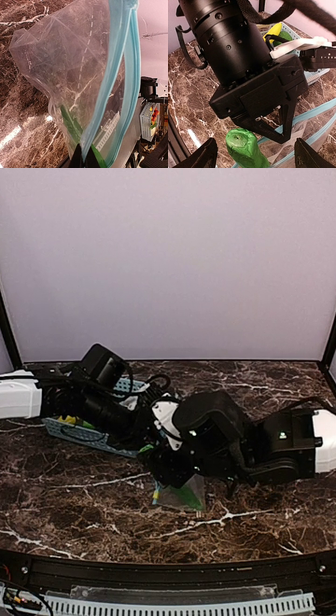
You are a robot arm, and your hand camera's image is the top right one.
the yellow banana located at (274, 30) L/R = right
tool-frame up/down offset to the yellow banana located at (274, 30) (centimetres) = 9.1 up
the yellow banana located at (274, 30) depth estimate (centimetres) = 40.2
